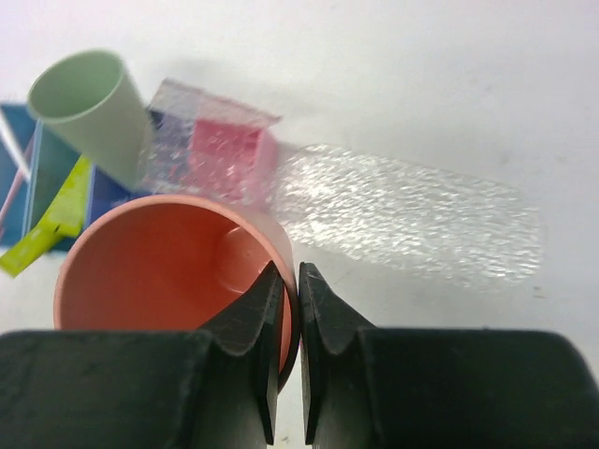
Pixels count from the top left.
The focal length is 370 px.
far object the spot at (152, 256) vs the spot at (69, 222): The spot at (69, 222).
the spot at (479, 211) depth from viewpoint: 386 millimetres.
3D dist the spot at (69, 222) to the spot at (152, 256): 279 millimetres.
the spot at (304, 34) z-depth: 432 millimetres.
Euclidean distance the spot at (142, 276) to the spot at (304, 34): 373 millimetres.
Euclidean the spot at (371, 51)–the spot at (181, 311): 363 millimetres.
